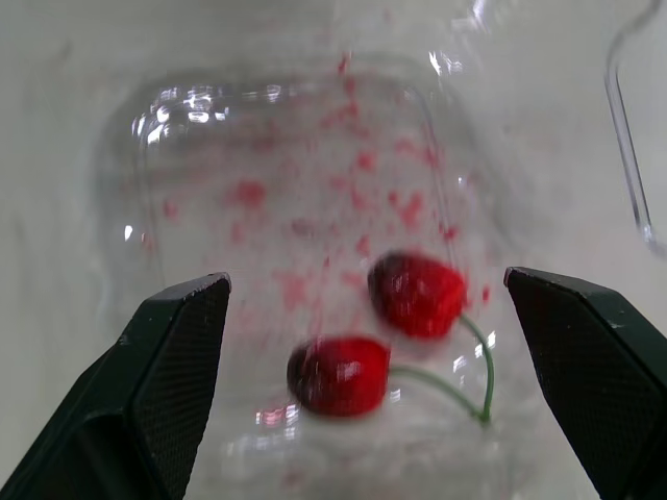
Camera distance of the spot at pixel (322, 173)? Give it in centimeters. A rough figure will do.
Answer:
14 cm
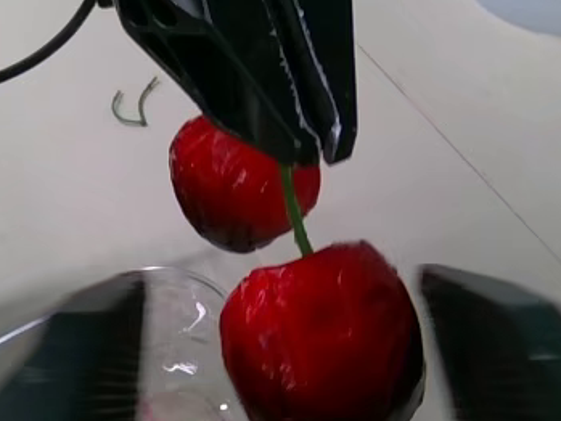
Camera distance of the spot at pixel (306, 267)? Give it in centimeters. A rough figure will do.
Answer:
9 cm
